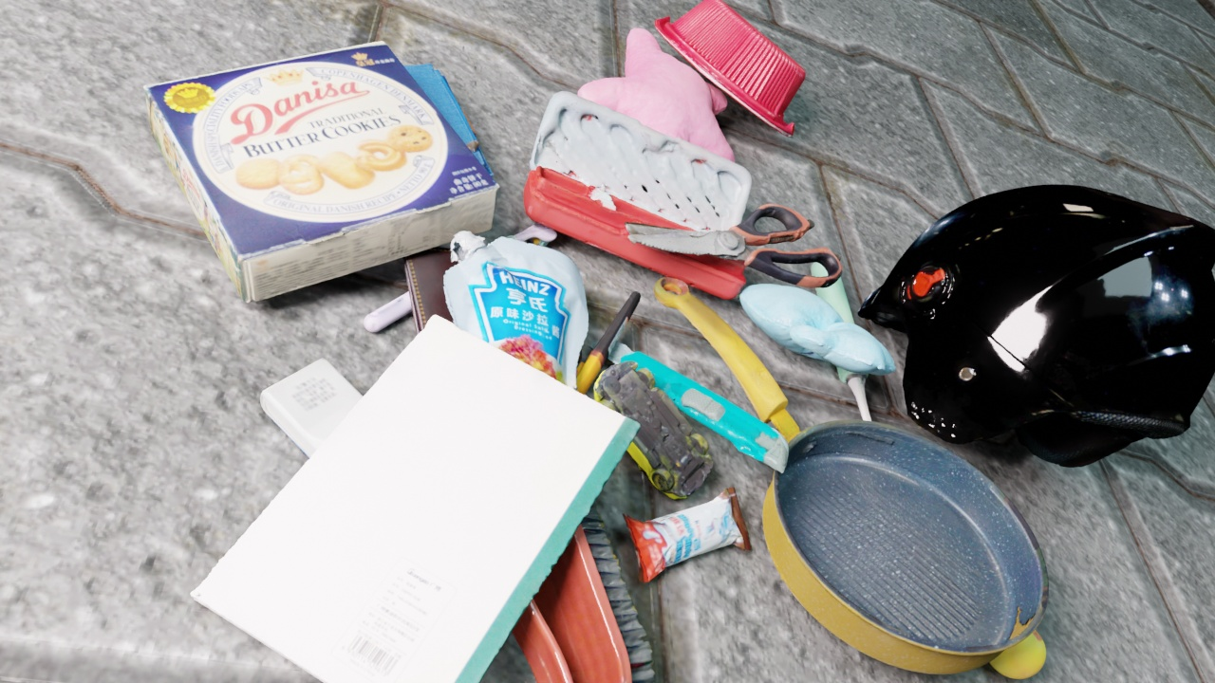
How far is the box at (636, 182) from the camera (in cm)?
75.0
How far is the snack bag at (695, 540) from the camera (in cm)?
57.9
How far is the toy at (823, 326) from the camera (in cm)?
71.9
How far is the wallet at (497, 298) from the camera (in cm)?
62.5
